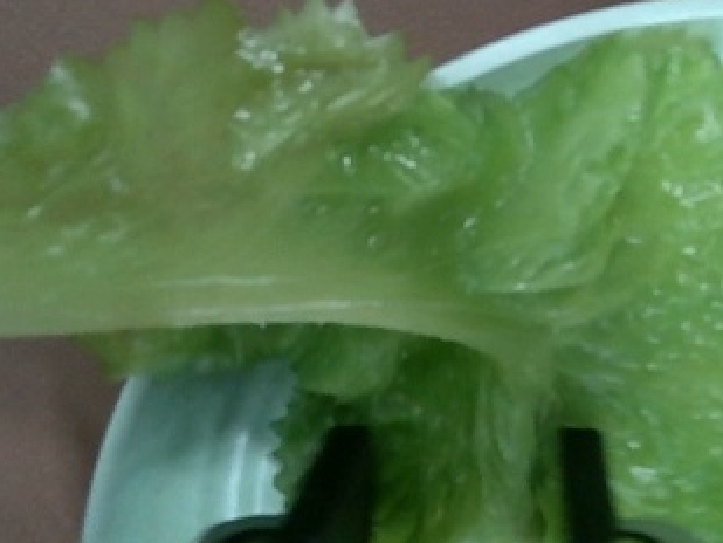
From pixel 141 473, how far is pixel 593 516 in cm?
7.2

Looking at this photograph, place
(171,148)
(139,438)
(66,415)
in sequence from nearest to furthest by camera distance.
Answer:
1. (171,148)
2. (139,438)
3. (66,415)

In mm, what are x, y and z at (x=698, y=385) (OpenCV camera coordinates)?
(52, 18, 137)

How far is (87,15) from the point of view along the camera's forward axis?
0.150m

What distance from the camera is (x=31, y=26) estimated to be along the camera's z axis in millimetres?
151

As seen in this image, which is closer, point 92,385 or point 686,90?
point 686,90

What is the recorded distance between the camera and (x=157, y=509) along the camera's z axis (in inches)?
6.31

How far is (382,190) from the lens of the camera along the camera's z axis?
0.418ft

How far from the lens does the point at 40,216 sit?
120mm

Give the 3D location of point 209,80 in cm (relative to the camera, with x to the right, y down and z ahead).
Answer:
(-2.0, -2.6, 12.4)

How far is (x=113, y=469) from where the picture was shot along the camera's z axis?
15.1cm

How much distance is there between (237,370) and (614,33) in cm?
8.0

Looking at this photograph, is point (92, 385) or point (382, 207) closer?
point (382, 207)

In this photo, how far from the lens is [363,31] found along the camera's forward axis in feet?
0.466

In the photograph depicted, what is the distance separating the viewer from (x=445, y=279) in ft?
0.421

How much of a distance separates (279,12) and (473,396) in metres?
0.068

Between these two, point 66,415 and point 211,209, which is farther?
point 66,415

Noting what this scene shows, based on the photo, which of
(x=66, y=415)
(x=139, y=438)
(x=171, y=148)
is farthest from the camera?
(x=66, y=415)

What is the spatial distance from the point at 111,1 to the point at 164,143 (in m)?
0.041

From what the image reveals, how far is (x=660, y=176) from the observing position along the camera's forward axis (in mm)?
131

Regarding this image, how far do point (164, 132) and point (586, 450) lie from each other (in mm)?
79

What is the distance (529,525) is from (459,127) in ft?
0.199

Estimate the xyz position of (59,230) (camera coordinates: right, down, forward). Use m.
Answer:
(-0.037, -0.006, 0.120)
